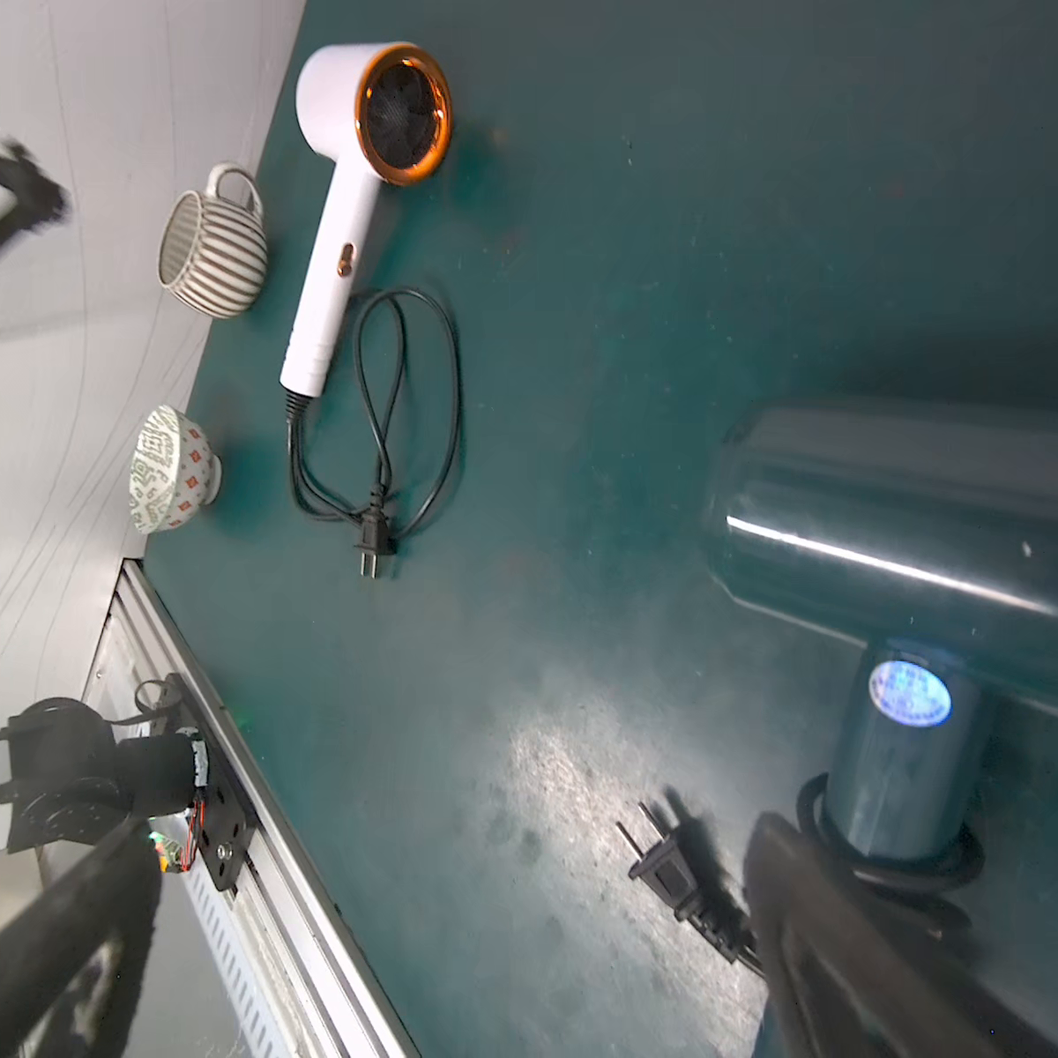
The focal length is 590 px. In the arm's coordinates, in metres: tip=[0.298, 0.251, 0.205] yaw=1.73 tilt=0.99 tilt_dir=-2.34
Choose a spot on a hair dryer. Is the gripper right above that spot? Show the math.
Hair dryer: pixel (374, 108)
Spot straight below the gripper: (783, 760)
Offset right in the picture ≈ -0.182 m
Offset up in the picture ≈ 0.381 m
Picture right, in the arm's axes = (cos(yaw), sin(yaw)) = (cos(1.73), sin(1.73)) = (-0.159, 0.987)
Picture up, in the arm's axes = (-sin(yaw), cos(yaw)) = (-0.987, -0.159)
Move = offset right * picture right + offset up * picture up = -0.182 * (-0.159, 0.987) + 0.381 * (-0.987, -0.159) = (-0.347, -0.240) m
Target = tip + move = (0.298, 0.251) + (-0.347, -0.240) = (-0.049, 0.011) m
Distance to move = sqrt((-0.347)^2 + (-0.240)^2) = 0.422 m
Lined up (within 0.02 m)? 0.422 >= 0.02, so no
